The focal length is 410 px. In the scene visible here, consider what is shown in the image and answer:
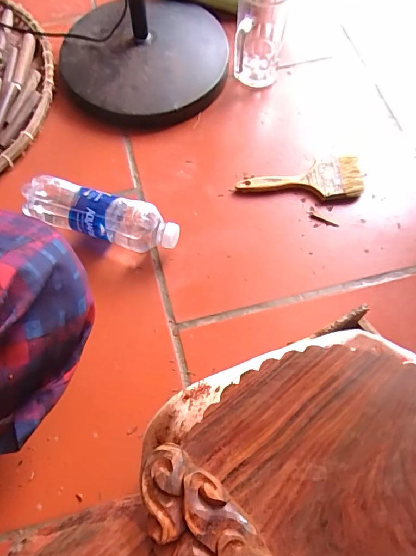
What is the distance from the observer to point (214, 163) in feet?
2.145

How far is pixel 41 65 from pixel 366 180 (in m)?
0.558

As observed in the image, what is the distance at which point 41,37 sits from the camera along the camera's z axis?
740 mm

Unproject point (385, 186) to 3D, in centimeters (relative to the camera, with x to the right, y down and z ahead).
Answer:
(26.0, -12.8, 63.0)

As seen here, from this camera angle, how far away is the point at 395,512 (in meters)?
0.200

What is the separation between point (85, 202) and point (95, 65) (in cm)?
28.5

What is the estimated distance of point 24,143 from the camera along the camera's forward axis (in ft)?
2.116

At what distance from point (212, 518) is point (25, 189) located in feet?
1.603

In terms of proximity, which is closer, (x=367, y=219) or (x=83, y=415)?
(x=83, y=415)

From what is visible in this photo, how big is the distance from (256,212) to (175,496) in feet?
1.481

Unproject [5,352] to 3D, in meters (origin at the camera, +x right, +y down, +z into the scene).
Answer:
(-0.161, 0.062, 0.320)

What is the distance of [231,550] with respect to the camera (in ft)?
0.632

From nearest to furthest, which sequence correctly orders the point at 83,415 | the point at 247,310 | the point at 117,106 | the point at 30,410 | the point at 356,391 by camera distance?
the point at 356,391 → the point at 30,410 → the point at 83,415 → the point at 247,310 → the point at 117,106

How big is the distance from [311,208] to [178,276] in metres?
0.214

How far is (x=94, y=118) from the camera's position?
0.674m

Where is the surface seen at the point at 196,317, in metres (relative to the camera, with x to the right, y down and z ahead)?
(-0.015, 0.056, 0.525)

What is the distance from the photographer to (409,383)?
8.97 inches

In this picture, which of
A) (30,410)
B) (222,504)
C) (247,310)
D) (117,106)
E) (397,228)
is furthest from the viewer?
(117,106)

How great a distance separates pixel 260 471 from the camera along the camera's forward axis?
0.722ft

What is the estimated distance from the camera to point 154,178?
625mm

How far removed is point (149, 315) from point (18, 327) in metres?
0.217

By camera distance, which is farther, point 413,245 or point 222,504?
point 413,245

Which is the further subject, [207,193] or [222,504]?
[207,193]
